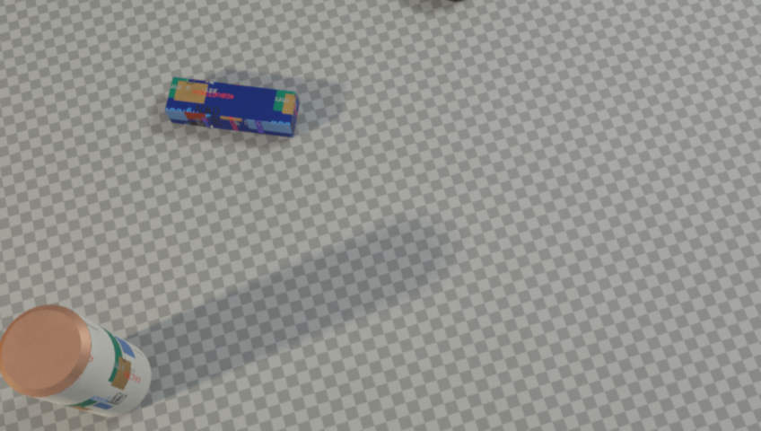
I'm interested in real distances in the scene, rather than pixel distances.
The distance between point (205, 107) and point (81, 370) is 9.6 in.
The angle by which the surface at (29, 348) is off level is 0 deg.
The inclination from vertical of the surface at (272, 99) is 90 deg.
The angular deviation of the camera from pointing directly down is 19 deg.
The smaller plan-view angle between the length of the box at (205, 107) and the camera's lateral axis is 8 deg.
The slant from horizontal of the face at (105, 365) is 90 deg.
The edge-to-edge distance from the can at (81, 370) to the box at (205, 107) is 7.0 in.
